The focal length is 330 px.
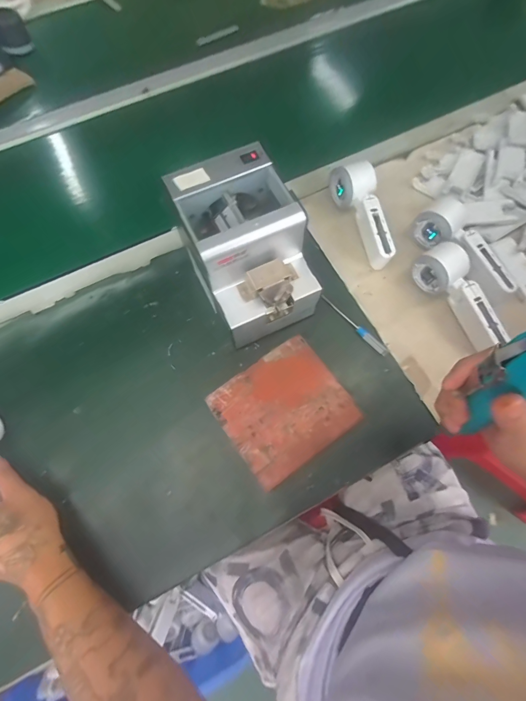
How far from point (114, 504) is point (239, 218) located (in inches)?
14.52

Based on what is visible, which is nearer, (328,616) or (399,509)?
(328,616)

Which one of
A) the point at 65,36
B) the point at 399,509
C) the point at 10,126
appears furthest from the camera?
the point at 65,36

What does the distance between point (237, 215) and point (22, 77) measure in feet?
2.05

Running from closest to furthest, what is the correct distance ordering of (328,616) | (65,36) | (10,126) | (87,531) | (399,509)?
(87,531), (328,616), (399,509), (10,126), (65,36)

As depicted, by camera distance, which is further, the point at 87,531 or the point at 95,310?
the point at 95,310

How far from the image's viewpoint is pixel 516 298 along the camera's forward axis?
0.49 meters

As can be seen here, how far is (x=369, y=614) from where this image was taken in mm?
383

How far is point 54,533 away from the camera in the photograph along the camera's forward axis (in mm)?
354

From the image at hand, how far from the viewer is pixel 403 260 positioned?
507 mm

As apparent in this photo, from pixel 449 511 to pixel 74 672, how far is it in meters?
0.52

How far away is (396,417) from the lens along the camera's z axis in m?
0.43

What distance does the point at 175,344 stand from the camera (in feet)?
1.53

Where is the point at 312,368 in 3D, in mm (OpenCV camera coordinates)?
(62, 22, 414)

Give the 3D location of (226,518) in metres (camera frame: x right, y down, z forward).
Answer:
(-0.044, 0.202, 0.402)

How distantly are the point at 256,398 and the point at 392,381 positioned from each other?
0.19 m

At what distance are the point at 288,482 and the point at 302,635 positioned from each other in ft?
0.75

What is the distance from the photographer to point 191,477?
0.42 m

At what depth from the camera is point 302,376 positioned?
1.343 ft

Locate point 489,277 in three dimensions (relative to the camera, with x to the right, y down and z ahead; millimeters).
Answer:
(325, -105, 481)

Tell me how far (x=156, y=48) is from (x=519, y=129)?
80.8cm

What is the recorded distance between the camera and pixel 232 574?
0.52 meters
